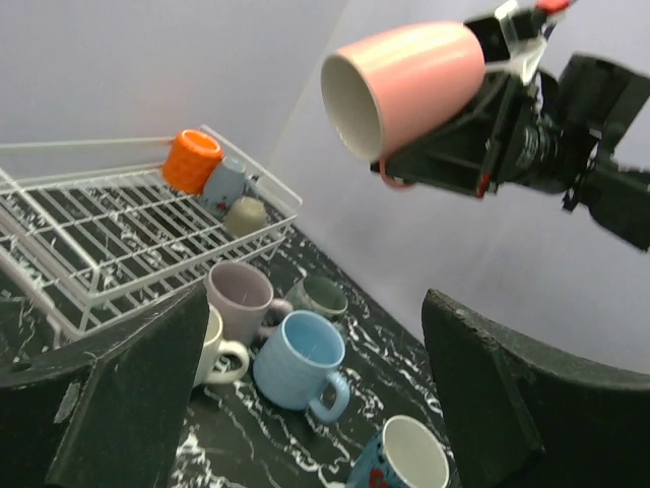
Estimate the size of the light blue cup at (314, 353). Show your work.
Physical size ≈ 12.1 cm
Edge pixels: (287, 409), (330, 324)
Size in pixels = sqrt((330 - 287)^2 + (409 - 324)^2) = 95 px
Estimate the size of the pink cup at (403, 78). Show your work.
Physical size ≈ 12.0 cm
Edge pixels: (331, 121), (474, 37)
Size in pixels = sqrt((474 - 331)^2 + (121 - 37)^2) = 166 px
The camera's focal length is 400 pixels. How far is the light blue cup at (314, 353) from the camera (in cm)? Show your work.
Depth = focal length * physical size / size in pixels = 400 * 12.1 / 95 = 50.9 cm
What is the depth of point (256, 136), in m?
0.922
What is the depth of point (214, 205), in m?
0.691
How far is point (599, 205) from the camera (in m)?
0.339
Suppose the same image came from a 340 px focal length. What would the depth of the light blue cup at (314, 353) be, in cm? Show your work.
Depth = focal length * physical size / size in pixels = 340 * 12.1 / 95 = 43.3 cm
